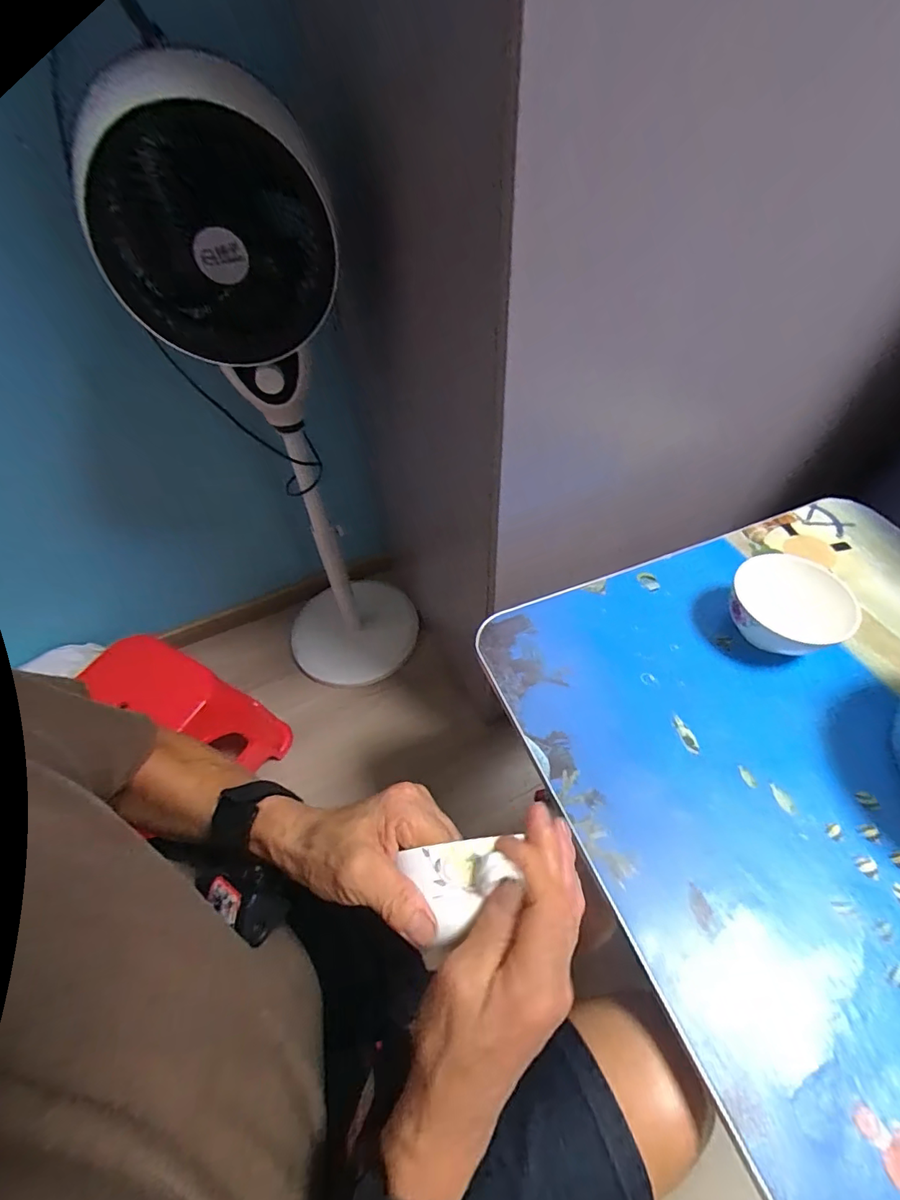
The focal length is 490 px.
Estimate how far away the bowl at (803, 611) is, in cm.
54.1
